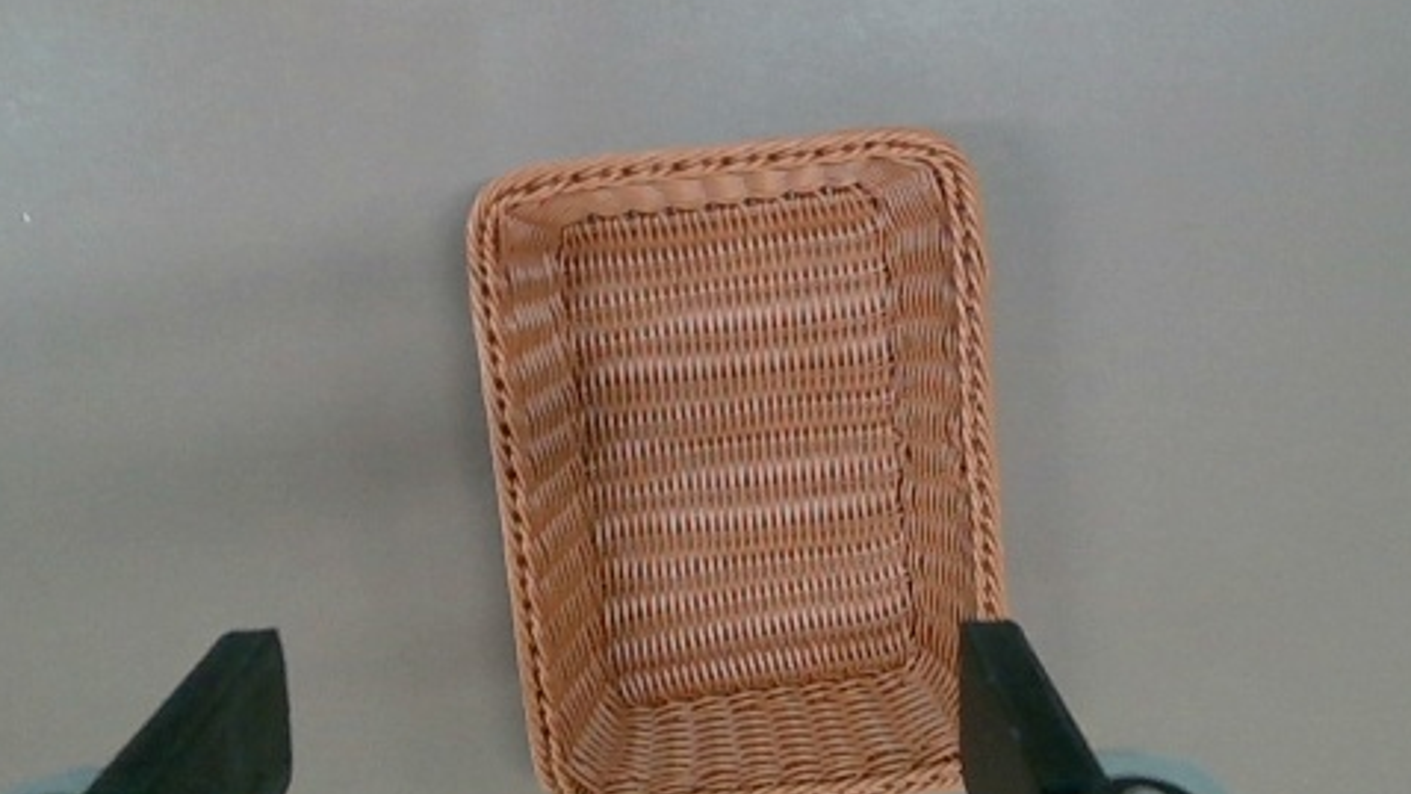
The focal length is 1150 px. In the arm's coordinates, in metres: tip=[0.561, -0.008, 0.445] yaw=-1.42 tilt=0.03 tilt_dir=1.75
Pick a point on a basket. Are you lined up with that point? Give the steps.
Basket: at (736, 335)
Spot straight below the gripper: (694, 246)
Offset right in the picture ≈ 0.022 m
Offset up in the picture ≈ -0.048 m
Picture right, in the arm's axes = (cos(yaw), sin(yaw)) = (cos(-1.42), sin(-1.42)) = (0.150, -0.989)
Picture up, in the arm's axes = (-sin(yaw), cos(yaw)) = (0.989, 0.150)
Move = offset right × picture right + offset up × picture up = 0.022 × (0.150, -0.989) + (-0.048) × (0.989, 0.150) = (-0.044, -0.029) m
Goal = tip + move = (0.561, -0.008) + (-0.044, -0.029) = (0.517, -0.037) m
Distance to move = √((-0.044)² + (-0.029)²) = 0.053 m
Lined up (within 0.02 m)? 0.053 ≥ 0.02, so no
